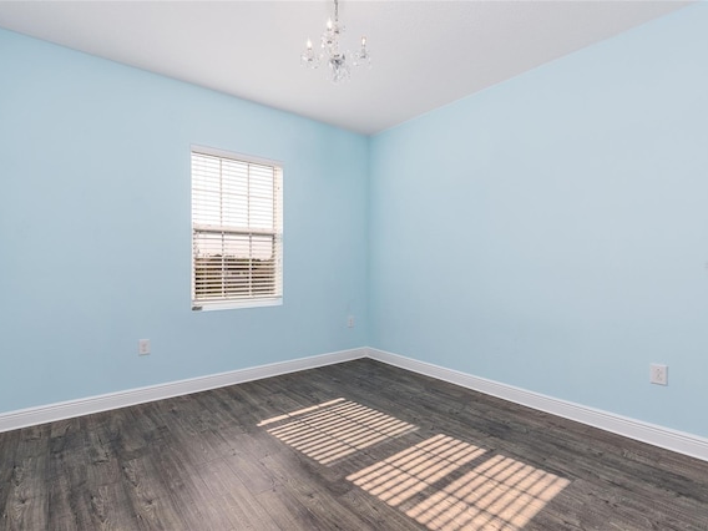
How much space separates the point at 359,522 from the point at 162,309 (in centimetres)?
229

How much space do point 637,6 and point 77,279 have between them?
407 cm

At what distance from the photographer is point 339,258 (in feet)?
13.8

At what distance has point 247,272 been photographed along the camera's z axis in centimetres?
361

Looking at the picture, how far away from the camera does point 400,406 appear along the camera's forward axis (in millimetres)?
2956

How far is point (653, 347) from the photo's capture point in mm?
2354

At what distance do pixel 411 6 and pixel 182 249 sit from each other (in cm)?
248

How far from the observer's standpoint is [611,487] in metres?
1.88

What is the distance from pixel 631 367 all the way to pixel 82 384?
383cm

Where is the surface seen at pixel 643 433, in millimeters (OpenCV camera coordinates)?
(1836, 1062, 2369)

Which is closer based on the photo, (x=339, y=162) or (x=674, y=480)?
(x=674, y=480)

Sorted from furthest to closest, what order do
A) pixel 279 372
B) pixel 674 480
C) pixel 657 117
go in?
pixel 279 372 > pixel 657 117 > pixel 674 480

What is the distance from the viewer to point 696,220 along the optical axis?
7.23ft

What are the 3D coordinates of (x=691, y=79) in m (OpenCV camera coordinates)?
(1.99, -1.10, 2.21)

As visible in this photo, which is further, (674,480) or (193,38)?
(193,38)

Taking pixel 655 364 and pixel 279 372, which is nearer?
pixel 655 364

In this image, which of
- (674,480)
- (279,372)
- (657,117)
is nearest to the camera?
(674,480)

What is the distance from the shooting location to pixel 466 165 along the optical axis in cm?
342

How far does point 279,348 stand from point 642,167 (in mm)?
3276

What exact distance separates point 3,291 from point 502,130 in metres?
3.88

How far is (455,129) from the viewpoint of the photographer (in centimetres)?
352

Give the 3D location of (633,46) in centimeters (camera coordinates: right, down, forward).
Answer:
(181, -142, 242)

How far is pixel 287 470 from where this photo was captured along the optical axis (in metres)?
2.03
